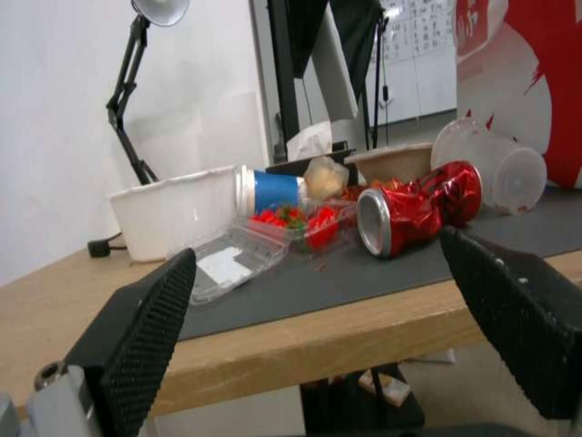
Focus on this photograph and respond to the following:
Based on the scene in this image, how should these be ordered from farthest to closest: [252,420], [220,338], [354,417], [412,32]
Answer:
[412,32] → [354,417] → [252,420] → [220,338]

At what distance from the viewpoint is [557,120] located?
375 millimetres

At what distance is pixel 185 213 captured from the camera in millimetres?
463

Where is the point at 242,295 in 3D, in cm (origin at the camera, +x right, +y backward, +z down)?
(-4.7, -28.2, 5.0)

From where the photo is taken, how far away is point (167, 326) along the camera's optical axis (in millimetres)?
100

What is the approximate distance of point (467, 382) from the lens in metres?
1.271

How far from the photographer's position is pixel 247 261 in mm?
352

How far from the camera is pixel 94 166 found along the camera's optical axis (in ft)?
2.690

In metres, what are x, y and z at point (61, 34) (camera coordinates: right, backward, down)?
(-0.615, -0.775, -0.382)

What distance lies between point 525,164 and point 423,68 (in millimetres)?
2616

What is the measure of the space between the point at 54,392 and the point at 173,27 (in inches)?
34.64

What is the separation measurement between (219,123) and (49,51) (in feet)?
1.579

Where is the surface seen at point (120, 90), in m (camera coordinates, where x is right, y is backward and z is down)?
(-0.394, -0.671, -0.233)

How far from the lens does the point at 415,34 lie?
2534 mm

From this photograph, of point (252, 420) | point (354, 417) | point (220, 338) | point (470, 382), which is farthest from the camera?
point (470, 382)

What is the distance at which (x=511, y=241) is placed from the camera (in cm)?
27.1

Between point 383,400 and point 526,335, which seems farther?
point 383,400

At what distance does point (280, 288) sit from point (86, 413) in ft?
0.710

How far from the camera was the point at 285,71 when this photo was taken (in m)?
0.937

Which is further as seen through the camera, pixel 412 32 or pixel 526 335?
pixel 412 32

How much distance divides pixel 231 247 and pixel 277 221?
0.069 meters

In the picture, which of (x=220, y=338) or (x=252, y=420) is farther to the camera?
(x=252, y=420)

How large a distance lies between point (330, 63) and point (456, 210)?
1.191m
